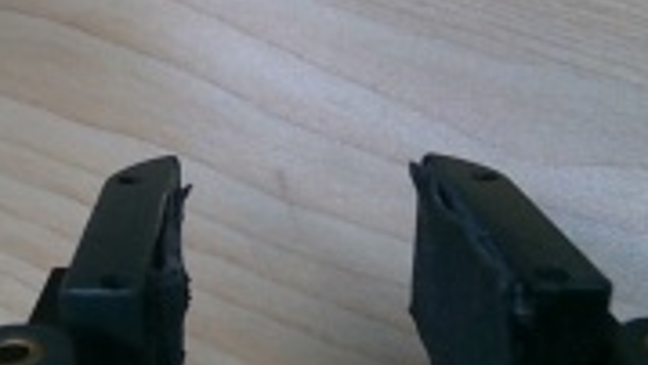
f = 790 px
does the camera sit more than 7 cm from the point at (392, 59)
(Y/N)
Y

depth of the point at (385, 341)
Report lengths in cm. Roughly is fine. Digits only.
13

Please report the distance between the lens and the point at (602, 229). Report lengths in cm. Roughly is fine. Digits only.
13

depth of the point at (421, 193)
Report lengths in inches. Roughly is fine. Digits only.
4

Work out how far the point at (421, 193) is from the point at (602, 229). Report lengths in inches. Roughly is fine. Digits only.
2

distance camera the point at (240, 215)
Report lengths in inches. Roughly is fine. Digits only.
5

